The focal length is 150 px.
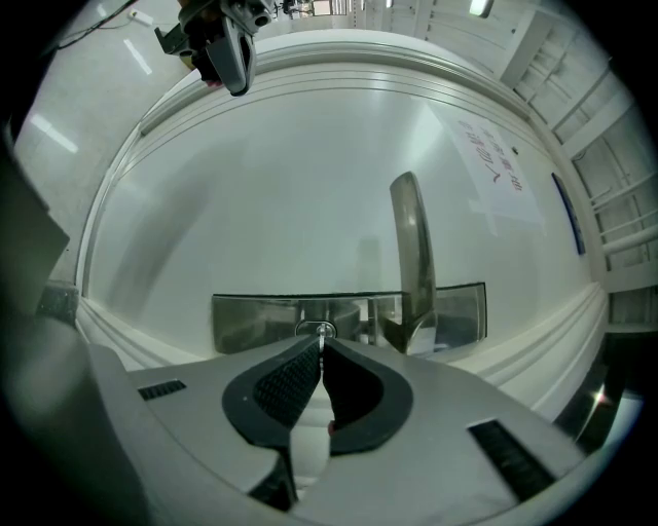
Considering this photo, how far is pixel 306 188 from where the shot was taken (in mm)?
189

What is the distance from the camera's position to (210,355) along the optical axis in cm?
14.9

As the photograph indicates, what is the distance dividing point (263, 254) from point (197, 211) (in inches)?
5.79

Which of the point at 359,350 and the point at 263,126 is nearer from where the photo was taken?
the point at 359,350

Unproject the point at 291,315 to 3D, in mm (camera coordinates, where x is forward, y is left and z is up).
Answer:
(153, 38, -57)

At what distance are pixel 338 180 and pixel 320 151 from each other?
0.063m

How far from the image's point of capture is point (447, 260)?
16.1cm

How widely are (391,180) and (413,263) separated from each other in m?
0.144

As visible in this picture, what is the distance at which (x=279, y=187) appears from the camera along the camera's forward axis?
19.2 centimetres

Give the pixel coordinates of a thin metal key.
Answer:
(323, 332)

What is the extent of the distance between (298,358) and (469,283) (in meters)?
0.210

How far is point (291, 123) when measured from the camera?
0.220 m

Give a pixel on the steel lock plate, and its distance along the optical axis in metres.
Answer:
[247,320], 0.155 metres

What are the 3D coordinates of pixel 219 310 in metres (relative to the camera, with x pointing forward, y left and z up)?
(0.160, 0.131, -0.060)

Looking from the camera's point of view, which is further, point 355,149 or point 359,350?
point 355,149

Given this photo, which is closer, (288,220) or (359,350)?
(359,350)

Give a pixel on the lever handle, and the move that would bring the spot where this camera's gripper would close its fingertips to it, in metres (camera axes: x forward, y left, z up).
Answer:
(410, 258), offset (-0.008, -0.063, 0.055)

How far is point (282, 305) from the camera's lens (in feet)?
0.516

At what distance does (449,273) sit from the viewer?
0.518 feet

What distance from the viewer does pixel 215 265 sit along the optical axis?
175mm
